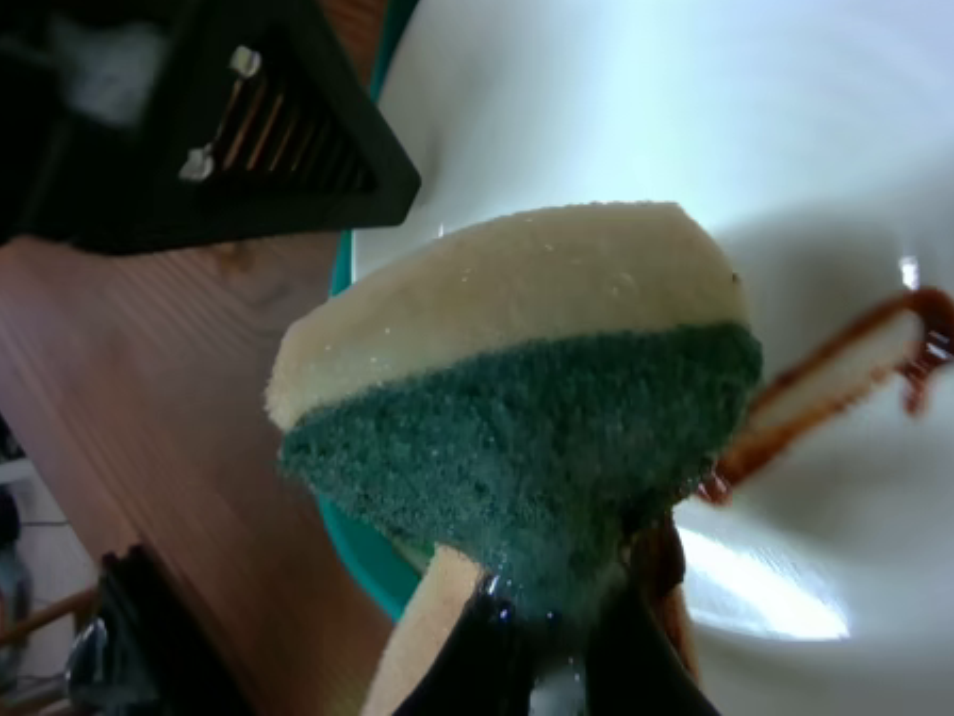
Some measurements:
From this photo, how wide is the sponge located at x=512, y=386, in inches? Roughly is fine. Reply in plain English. Edge to edge, the sponge located at x=512, y=386 spans 2 inches.
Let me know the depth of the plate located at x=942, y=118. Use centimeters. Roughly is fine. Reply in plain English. The camera sees the plate located at x=942, y=118 at a depth of 13 centimeters.
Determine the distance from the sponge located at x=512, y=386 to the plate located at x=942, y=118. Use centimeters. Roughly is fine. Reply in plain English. The real-world distance between the sponge located at x=512, y=386 and the plate located at x=942, y=118 is approximately 10 centimeters.
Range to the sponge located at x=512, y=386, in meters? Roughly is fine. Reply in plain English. The sponge located at x=512, y=386 is at a depth of 0.07 meters.
